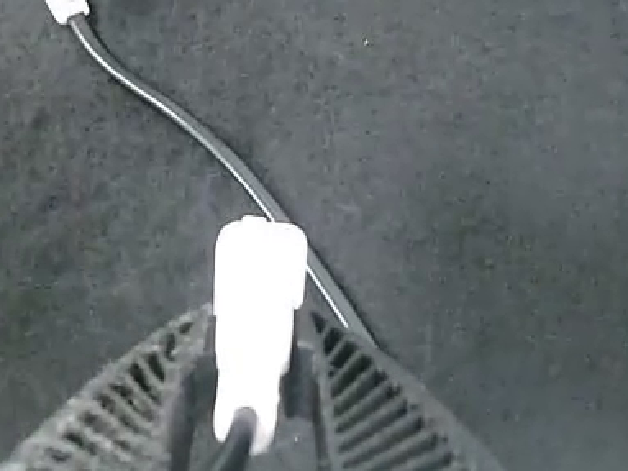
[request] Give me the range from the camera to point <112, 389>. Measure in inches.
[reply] I'd estimate 4.1 in.
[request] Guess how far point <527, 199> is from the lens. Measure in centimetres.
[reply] 18.6 cm.
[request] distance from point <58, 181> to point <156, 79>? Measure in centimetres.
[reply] 3.7 cm or so.
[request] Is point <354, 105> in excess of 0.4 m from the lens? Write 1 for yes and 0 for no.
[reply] 0
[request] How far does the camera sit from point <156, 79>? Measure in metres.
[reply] Roughly 0.197 m from the viewpoint.
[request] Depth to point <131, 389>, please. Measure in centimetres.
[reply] Depth: 10.4 cm.
